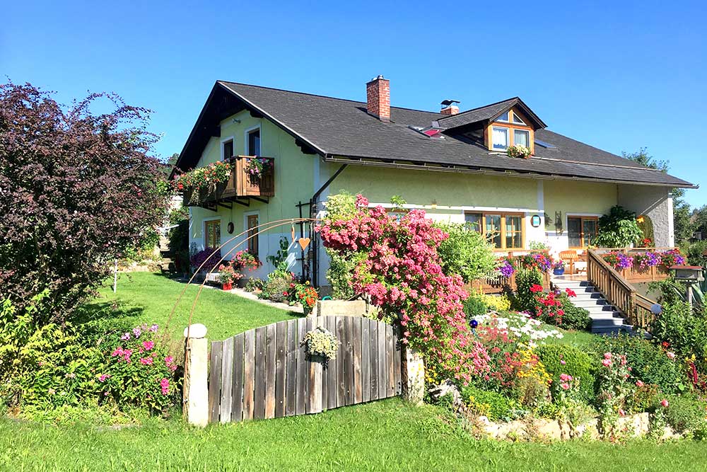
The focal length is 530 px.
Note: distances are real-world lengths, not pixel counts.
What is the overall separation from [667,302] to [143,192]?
32.7 ft

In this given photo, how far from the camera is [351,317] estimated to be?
6.93m

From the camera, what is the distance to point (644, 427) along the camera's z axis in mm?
7617

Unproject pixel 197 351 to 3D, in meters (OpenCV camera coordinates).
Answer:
(-1.68, 1.24, 5.75)

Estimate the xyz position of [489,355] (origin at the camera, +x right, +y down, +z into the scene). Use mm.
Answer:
(2032, 1784, 7977)

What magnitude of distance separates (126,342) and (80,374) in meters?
0.57

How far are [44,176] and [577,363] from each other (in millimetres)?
7537

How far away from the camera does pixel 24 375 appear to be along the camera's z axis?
18.4 feet

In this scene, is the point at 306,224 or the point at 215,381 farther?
the point at 306,224

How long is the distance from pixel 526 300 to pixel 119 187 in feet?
33.7

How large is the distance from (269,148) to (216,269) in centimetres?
433

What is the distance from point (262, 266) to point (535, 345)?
9.83 m

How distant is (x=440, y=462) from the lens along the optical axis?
5.37 metres

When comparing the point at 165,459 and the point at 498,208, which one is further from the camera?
the point at 498,208

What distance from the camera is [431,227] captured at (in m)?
7.38

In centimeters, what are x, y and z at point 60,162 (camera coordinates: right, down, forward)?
(-355, -89, 647)

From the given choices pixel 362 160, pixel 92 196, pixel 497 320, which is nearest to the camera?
pixel 92 196

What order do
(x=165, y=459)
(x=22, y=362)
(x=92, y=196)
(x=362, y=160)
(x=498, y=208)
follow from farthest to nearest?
(x=498, y=208) > (x=362, y=160) > (x=92, y=196) > (x=22, y=362) > (x=165, y=459)

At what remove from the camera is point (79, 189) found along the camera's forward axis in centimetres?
641

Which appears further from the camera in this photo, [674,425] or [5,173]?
[674,425]

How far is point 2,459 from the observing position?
4.36 metres

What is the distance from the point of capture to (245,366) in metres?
6.04

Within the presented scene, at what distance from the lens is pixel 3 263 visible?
20.9 ft
